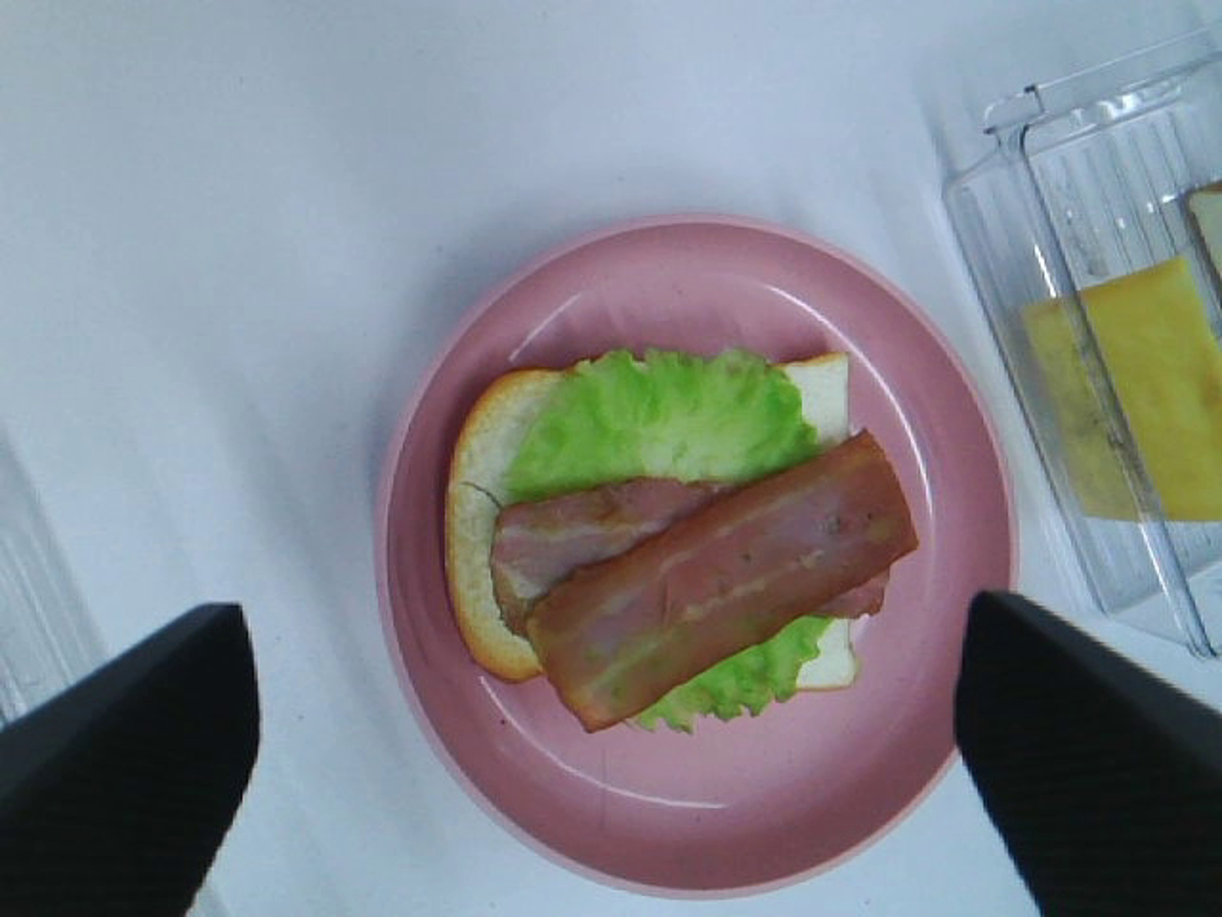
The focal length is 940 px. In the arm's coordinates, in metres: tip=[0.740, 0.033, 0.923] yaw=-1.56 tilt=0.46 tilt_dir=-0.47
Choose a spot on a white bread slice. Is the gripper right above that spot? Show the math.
White bread slice: pixel (480, 497)
Spot straight below the gripper: (470, 544)
Offset right in the picture ≈ 0.002 m
Offset up in the picture ≈ 0.014 m
Picture right, in the arm's axes = (cos(yaw), sin(yaw)) = (cos(-1.56), sin(-1.56)) = (0.011, -1.000)
Picture up, in the arm's axes = (-sin(yaw), cos(yaw)) = (1.000, 0.011)
Move = offset right × picture right + offset up × picture up = 0.002 × (0.011, -1.000) + 0.014 × (1.000, 0.011) = (0.014, -0.002) m
New position = tip + move = (0.740, 0.033) + (0.014, -0.002) = (0.754, 0.031) m
Distance to move = √(0.014² + (-0.002)²) = 0.014 m
Lined up (within 0.02 m)? 0.014 < 0.02, so yes
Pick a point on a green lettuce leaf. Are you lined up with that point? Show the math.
Green lettuce leaf: pixel (650, 409)
Spot straight below the gripper: (470, 544)
Offset right in the picture ≈ 0.053 m
Offset up in the picture ≈ 0.041 m
Picture right, in the arm's axes = (cos(yaw), sin(yaw)) = (cos(-1.56), sin(-1.56)) = (0.011, -1.000)
Picture up, in the arm's axes = (-sin(yaw), cos(yaw)) = (1.000, 0.011)
Move = offset right × picture right + offset up × picture up = 0.053 × (0.011, -1.000) + 0.041 × (1.000, 0.011) = (0.042, -0.053) m
New position = tip + move = (0.740, 0.033) + (0.042, -0.053) = (0.782, -0.020) m
Distance to move = √(0.042² + (-0.053)²) = 0.068 m
Lined up (within 0.02 m)? 0.068 ≥ 0.02, so no
